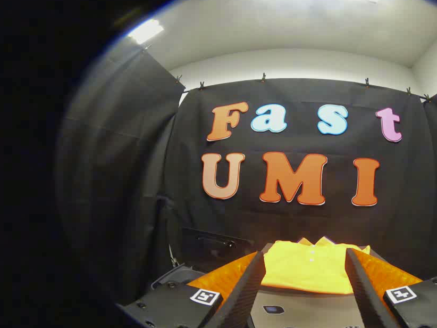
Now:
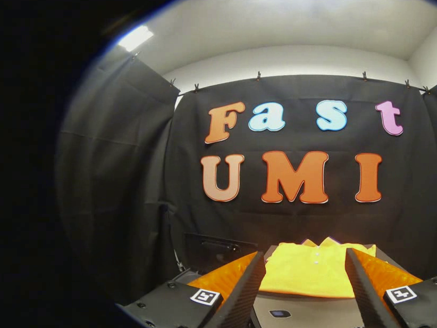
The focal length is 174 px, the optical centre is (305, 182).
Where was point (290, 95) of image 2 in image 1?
[293, 98]
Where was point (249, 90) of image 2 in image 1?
[253, 91]
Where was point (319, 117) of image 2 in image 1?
[320, 121]
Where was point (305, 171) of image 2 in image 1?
[304, 173]
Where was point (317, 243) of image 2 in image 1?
[313, 242]
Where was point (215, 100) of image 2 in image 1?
[219, 99]
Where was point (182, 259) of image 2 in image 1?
[177, 255]
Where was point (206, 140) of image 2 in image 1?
[207, 138]
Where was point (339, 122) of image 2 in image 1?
[339, 127]
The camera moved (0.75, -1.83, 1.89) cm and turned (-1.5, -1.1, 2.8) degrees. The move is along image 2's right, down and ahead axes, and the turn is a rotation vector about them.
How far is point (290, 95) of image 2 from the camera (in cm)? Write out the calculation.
Same point in image 1: (293, 98)
Lens distortion: too large to triangulate
Depth by eye ≈ 102.2 cm
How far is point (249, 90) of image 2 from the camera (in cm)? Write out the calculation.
Same point in image 1: (253, 91)
Lens distortion: too large to triangulate
Depth by eye ≈ 103.3 cm
